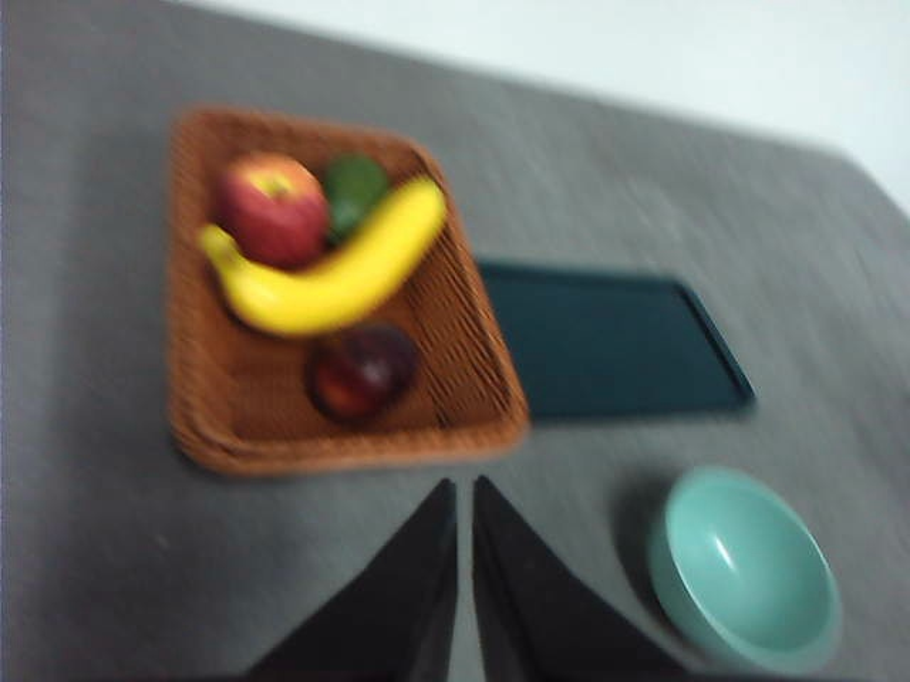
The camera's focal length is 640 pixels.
which way to nudge the arm for the basket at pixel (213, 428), left or right Answer: left
how far forward along the tool axis is the banana relative to the finger tips
Report lengths in centimeters. Just the number. Answer: 30.2
Gripper frame: the green fruit's up/down offset from the tool axis, in centimeters? Answer: 1.4 up
